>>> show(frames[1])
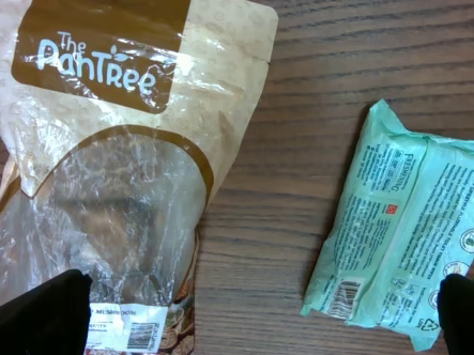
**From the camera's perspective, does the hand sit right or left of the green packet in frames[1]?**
Left.

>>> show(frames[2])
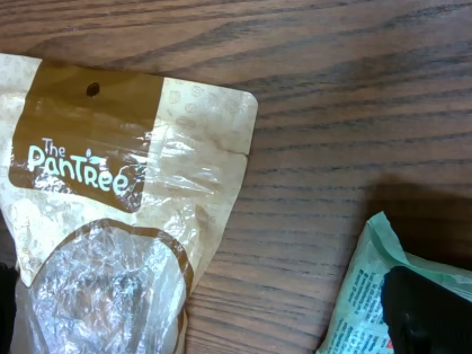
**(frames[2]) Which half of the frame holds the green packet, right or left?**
Right.

